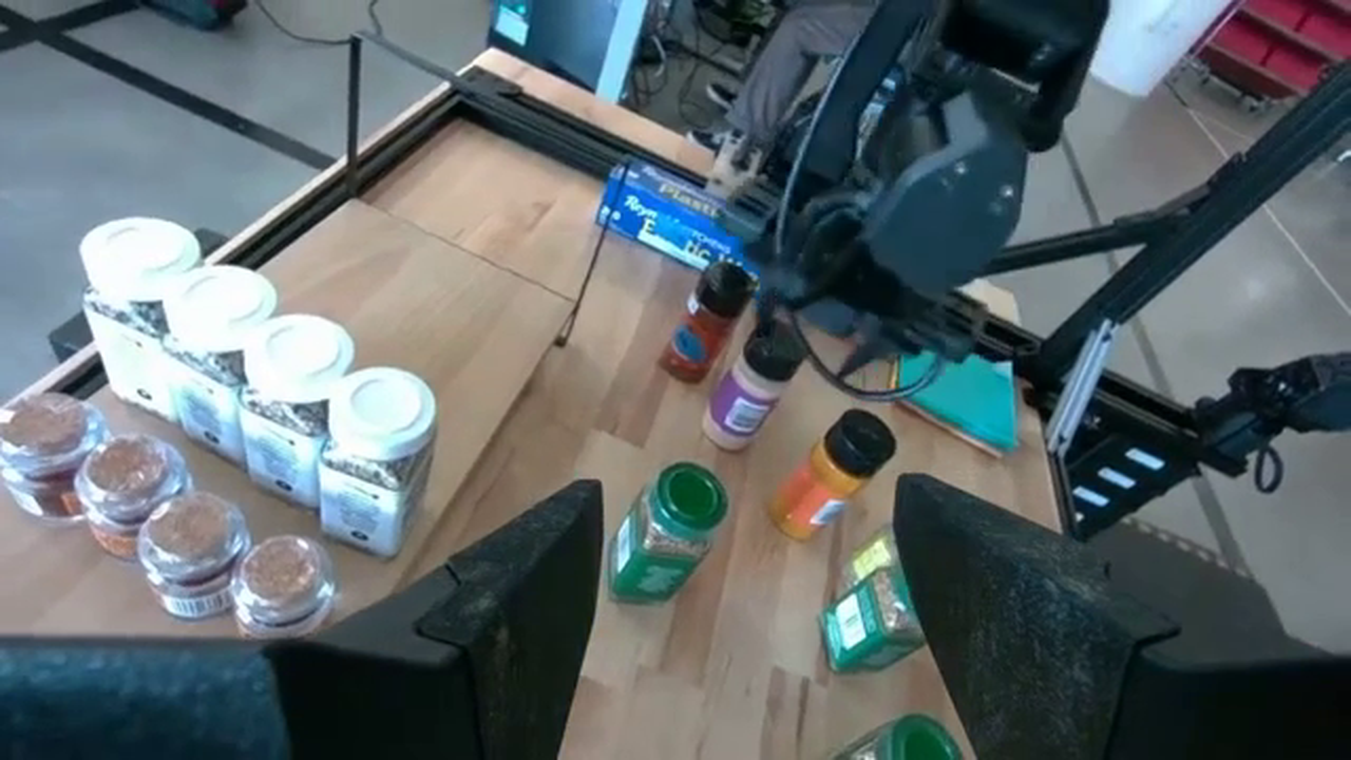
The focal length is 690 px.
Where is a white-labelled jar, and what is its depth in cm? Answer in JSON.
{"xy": [222, 296], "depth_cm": 31.3}
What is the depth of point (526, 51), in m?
2.617
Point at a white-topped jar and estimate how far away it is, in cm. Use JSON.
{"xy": [383, 404], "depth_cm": 30.8}
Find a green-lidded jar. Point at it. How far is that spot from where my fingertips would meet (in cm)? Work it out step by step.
Where the fingertips would meet: pixel (743, 505), depth ≈ 11.0 cm
Green-lidded jar: pixel (663, 537), depth ≈ 39.3 cm
Ahead = object depth − fingertip depth = 39.3 − 11.0 = 28.3 cm
Right of the fingertips ≈ -1.9 cm
Down from the fingertips ≈ 6.8 cm
Distance = √(ahead² + right² + down²) = √(28.3² + (-1.9)² + 6.8²) = 29.2 cm
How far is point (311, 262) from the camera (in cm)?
48.0
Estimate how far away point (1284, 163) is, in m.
0.592
